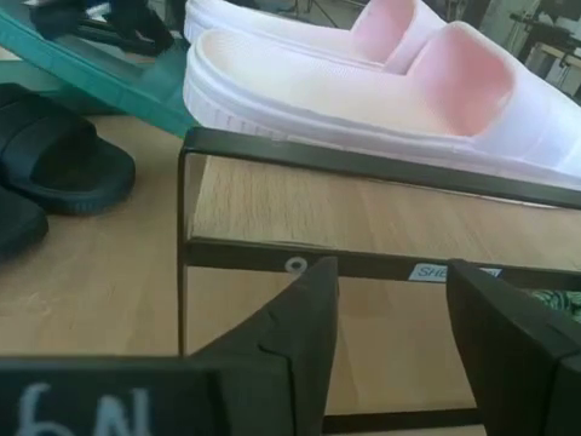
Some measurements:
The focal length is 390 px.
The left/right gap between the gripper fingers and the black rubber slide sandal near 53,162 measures 244 millimetres left.
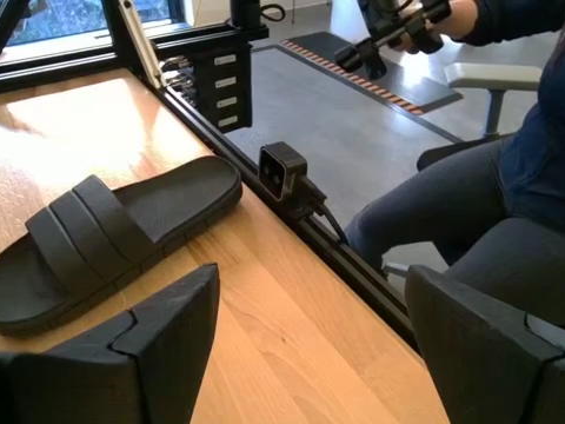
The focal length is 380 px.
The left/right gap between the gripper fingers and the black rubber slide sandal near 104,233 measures 145 millimetres left.
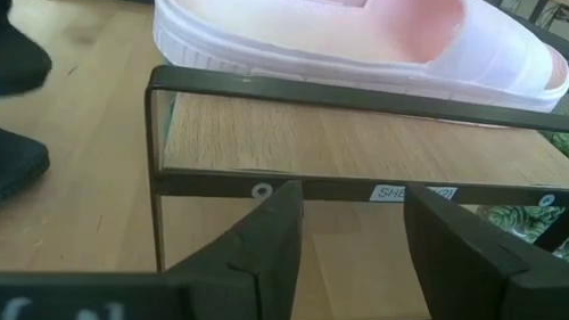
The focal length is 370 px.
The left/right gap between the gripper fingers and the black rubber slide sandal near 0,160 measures 242 millimetres left.
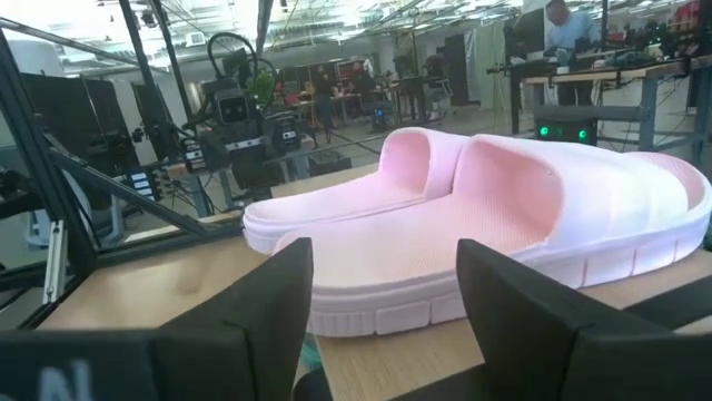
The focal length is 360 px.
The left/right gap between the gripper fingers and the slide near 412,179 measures 33 millimetres right.
